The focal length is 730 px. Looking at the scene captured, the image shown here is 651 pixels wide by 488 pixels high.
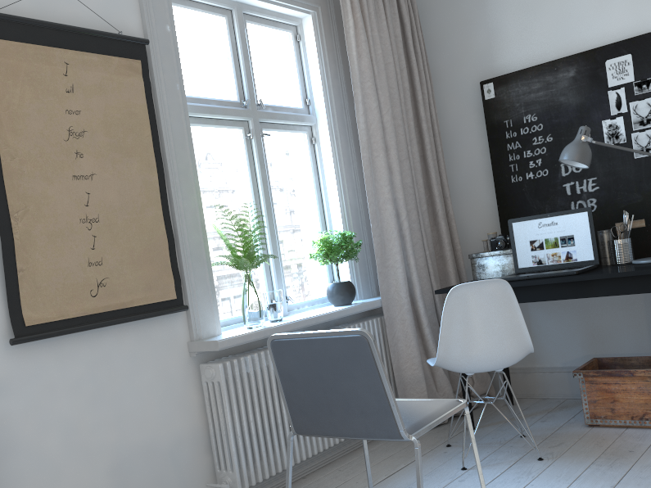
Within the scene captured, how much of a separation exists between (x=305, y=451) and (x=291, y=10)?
2285mm

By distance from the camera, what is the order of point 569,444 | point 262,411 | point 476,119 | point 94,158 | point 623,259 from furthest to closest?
1. point 476,119
2. point 623,259
3. point 569,444
4. point 262,411
5. point 94,158

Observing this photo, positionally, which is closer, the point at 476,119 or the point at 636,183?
the point at 636,183

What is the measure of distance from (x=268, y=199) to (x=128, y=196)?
0.97 metres

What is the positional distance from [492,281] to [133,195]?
1534mm

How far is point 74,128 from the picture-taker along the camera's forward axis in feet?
8.78

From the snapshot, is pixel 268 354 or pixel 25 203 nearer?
pixel 25 203

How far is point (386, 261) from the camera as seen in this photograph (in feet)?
12.9

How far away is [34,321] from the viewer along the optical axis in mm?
2453

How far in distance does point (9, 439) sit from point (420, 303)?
90.0 inches

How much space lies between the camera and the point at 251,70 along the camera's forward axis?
373 centimetres

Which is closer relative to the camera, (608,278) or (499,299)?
(499,299)

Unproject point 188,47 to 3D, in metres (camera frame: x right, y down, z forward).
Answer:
(-0.64, -0.93, 3.43)

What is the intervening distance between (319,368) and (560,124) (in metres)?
2.48

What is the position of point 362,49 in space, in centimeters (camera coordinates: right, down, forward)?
(20, -105, 396)

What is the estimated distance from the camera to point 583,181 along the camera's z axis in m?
4.06

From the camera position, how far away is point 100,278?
2686 millimetres

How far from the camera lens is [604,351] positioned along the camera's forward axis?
13.5 ft

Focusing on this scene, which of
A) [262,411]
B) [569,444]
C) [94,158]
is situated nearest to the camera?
[94,158]

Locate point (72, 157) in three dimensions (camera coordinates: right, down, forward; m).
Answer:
(-0.93, -0.32, 2.65)

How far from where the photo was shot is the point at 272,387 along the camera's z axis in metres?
3.20

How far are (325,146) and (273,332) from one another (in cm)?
129

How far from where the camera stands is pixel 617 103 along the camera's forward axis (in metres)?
3.93
